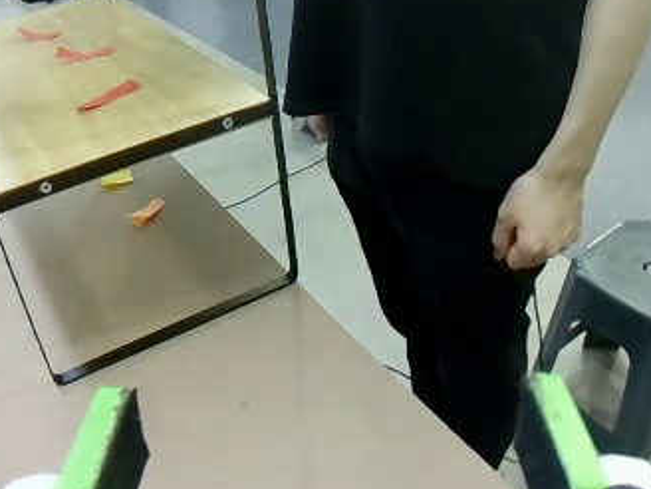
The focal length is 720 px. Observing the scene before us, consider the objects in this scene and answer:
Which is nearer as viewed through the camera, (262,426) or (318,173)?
(262,426)

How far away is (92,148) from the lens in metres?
0.45

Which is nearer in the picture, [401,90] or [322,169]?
[401,90]

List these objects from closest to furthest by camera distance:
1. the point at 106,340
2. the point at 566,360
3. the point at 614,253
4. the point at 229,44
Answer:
the point at 106,340 < the point at 614,253 < the point at 566,360 < the point at 229,44

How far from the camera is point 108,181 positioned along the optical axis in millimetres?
734

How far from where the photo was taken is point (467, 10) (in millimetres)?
558

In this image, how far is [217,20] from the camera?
3.46 meters

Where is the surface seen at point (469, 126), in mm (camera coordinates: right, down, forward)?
(127, -103, 617)

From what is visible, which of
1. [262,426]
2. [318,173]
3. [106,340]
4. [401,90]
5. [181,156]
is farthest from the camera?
[181,156]

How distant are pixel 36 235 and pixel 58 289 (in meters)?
0.10

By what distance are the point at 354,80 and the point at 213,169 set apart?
6.030 ft

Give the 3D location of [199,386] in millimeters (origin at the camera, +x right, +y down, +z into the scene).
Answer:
(-87, 100, 491)

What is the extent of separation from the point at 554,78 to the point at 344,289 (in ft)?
4.39

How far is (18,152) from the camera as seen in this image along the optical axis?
44.9 centimetres

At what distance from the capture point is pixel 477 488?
408mm

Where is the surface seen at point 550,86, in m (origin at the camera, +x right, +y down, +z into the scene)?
(0.191, -0.130, 0.575)

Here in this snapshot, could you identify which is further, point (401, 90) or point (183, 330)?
point (401, 90)

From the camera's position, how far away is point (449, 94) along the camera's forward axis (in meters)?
0.61

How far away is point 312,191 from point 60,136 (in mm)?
1838

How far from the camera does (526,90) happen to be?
579 millimetres

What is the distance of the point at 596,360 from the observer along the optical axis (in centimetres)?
142.5

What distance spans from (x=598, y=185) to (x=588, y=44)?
164.0 centimetres

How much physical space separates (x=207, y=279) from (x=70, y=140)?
7.09 inches
